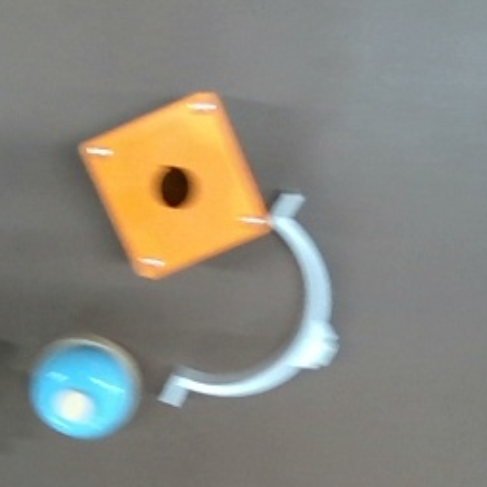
To grasp the blue domed button, the gripper must open about 2.6 inches.
